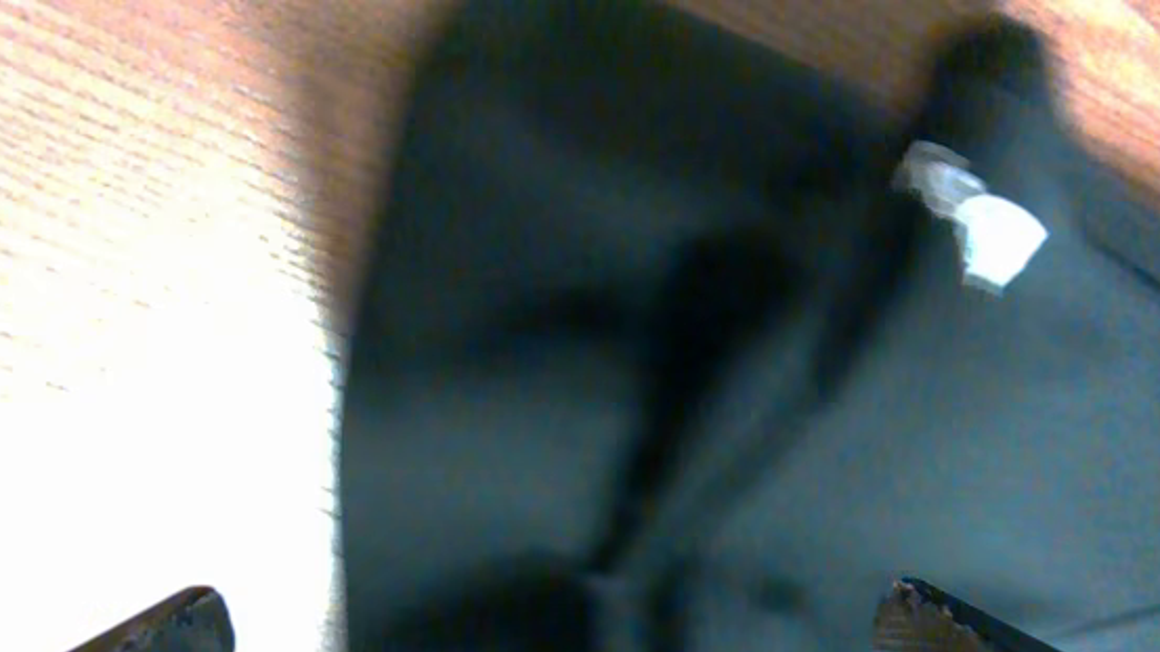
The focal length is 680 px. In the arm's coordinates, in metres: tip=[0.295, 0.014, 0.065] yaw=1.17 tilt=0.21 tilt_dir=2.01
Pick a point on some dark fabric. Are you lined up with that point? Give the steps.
Dark fabric: at (701, 411)
Where the gripper would land: (507, 425)
Error right in the picture ≈ 0.049 m
Error up in the picture ≈ 0.002 m
Picture right, in the arm's axes = (cos(yaw), sin(yaw)) = (cos(1.17), sin(1.17)) = (0.390, 0.921)
Picture up, in the arm's axes = (-sin(yaw), cos(yaw)) = (-0.921, 0.390)
Move = error right × picture right + error up × picture up = 0.049 × (0.390, 0.921) + 0.002 × (-0.921, 0.390) = (0.017, 0.046) m
New position = tip + move = (0.295, 0.014) + (0.017, 0.046) = (0.312, 0.060) m
Distance to move = √(0.017² + 0.046²) = 0.049 m
Lined up (within 0.02 m)? 0.049 ≥ 0.02, so no
